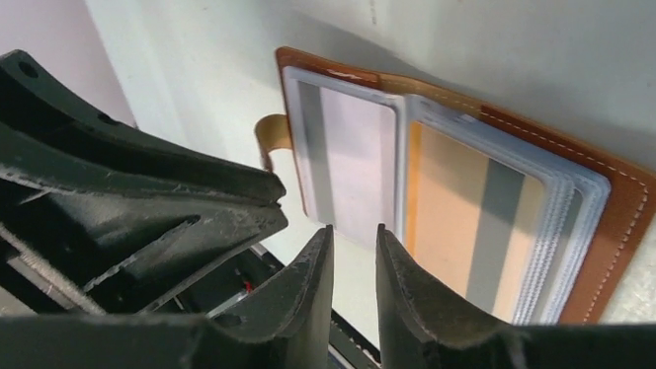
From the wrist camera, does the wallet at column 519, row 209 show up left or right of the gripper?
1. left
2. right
2.

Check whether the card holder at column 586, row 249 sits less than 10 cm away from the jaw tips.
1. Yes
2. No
1.

